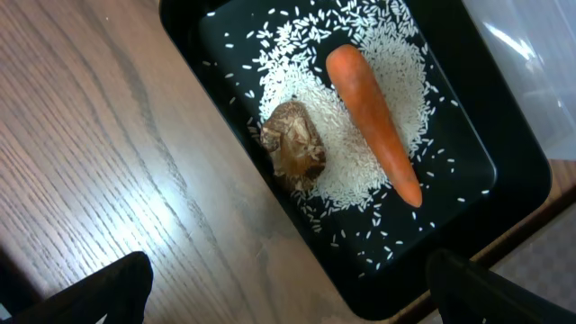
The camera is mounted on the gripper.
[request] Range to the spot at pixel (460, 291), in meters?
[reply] 0.079 meters
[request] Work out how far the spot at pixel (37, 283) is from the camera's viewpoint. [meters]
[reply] 0.216 meters
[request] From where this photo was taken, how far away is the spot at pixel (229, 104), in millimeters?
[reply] 224 millimeters
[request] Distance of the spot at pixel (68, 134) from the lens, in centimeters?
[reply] 21.3 centimeters
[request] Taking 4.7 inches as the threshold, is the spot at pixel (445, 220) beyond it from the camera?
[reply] yes
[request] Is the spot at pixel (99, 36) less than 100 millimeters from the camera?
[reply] no
